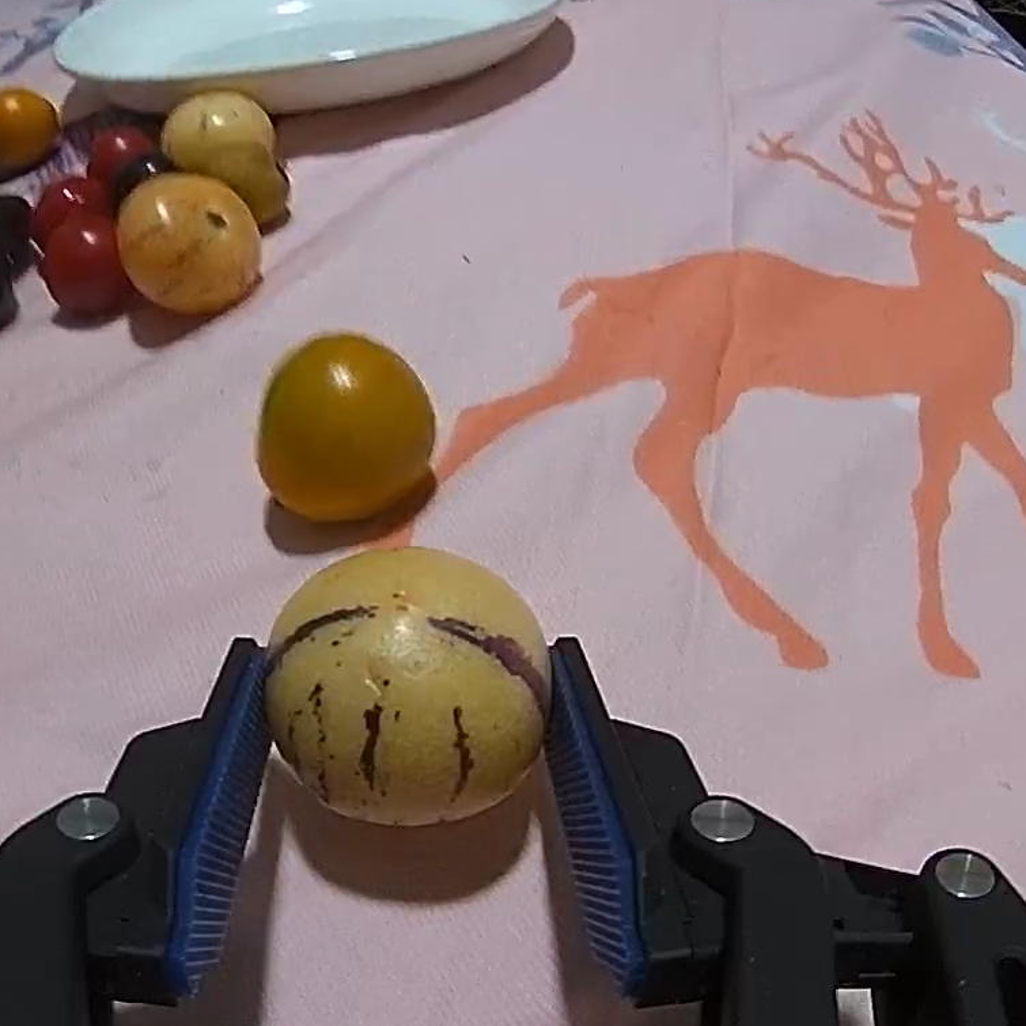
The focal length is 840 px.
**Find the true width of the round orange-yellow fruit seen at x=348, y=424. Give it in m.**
0.036 m

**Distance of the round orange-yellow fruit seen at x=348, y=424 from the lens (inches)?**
6.3 in

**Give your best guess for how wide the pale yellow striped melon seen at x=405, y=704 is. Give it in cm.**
3.7 cm

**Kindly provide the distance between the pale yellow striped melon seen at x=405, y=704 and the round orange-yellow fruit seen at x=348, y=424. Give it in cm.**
7.0 cm

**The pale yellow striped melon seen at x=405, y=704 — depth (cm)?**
10.1 cm

